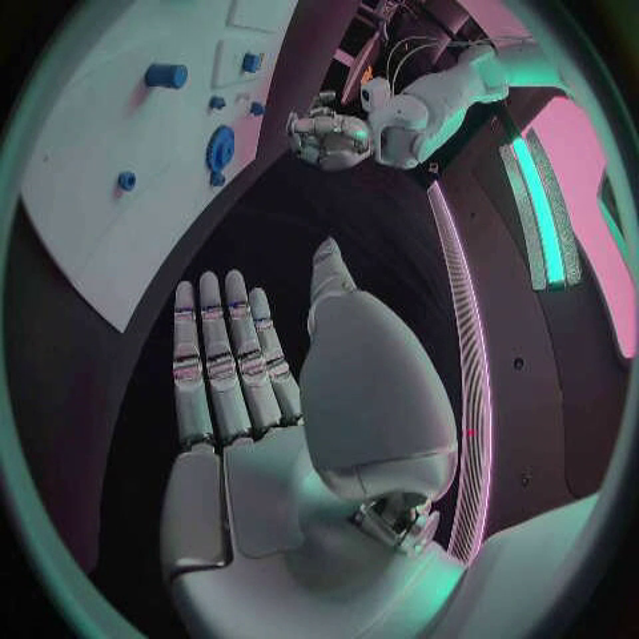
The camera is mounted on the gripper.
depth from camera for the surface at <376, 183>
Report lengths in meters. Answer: About 1.5 m
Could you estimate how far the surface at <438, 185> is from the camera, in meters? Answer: About 2.2 m
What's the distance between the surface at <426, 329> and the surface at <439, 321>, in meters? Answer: About 0.3 m
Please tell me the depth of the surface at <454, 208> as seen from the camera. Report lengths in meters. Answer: About 1.8 m
